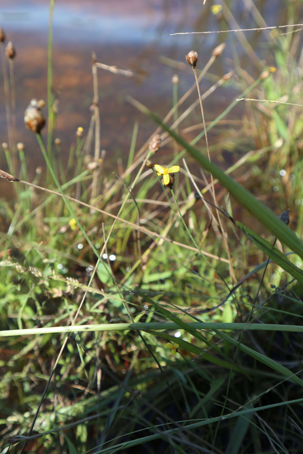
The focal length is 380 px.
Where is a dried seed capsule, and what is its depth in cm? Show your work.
Location: (34, 116)
Edges: (34, 132), (35, 99)
Apparent span = √((35 - 34)² + (132 - 99)²) = 33 px
Actual span ≈ 1.8 cm
Depth = focal length × actual span / apparent span = 380 × 1.8 / 33 = 20.7 cm
